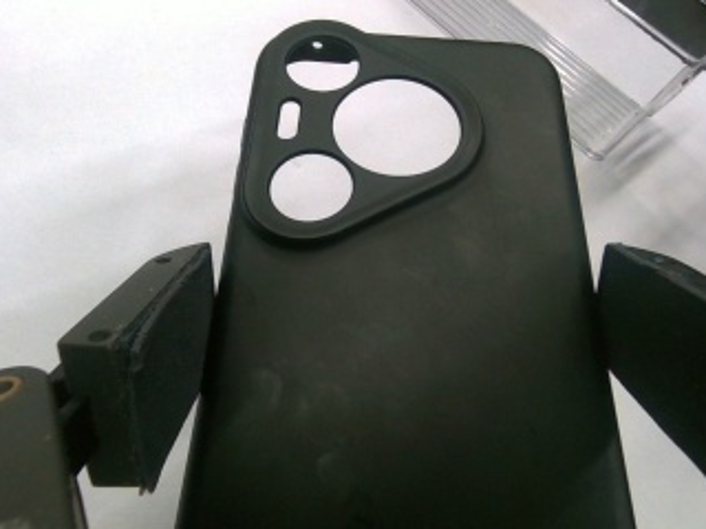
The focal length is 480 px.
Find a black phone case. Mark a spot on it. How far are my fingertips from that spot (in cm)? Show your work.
Where the fingertips would meet: at (398, 273), depth ≈ 11.2 cm
Black phone case: at (409, 411), depth ≈ 7.8 cm
Forward = object depth − fingertip depth = 7.8 − 11.2 = -3.4 cm
Right of the fingertips ≈ -0.1 cm
Down from the fingertips ≈ 2.2 cm
Straight-line distance = √(forward² + right² + down²) = √((-3.4)² + (-0.1)² + 2.2²) = 4.1 cm
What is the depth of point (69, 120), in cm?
19.8
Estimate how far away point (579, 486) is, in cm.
7.6
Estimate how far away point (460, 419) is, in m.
0.08
